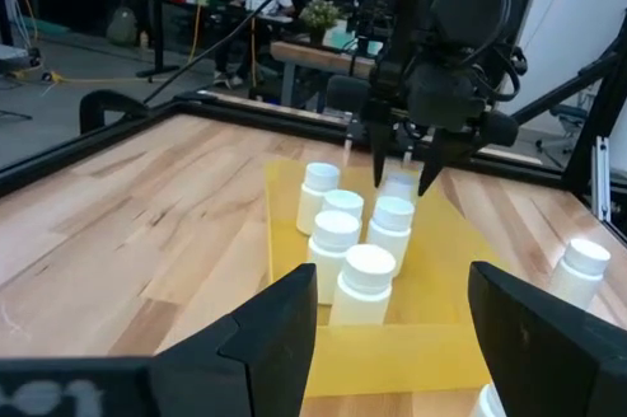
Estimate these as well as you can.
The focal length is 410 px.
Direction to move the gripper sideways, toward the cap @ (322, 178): left.
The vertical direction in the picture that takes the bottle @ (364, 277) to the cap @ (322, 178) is up.
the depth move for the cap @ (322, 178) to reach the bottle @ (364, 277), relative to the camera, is closer
